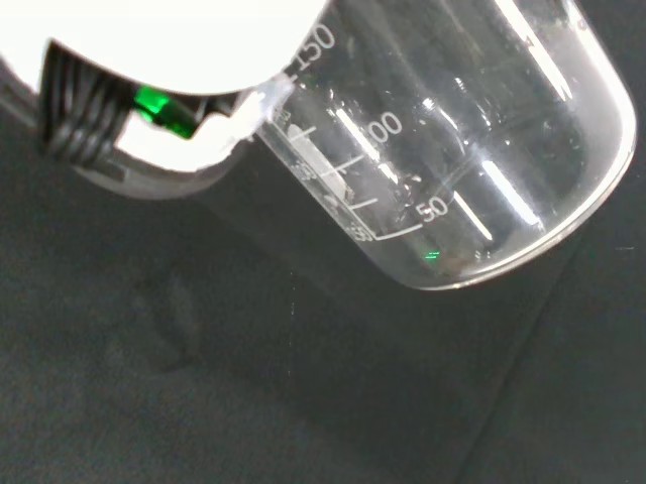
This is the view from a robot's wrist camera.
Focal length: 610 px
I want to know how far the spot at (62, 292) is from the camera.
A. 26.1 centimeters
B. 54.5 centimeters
A. 26.1 centimeters

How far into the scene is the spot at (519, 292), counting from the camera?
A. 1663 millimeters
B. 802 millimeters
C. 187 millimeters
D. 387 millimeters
D. 387 millimeters

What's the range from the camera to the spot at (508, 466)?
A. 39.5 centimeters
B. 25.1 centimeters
A. 39.5 centimeters

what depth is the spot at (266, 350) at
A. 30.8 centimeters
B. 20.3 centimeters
A. 30.8 centimeters

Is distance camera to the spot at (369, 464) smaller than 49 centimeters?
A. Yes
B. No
A. Yes

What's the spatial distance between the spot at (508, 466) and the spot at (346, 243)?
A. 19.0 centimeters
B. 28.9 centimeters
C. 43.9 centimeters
A. 19.0 centimeters

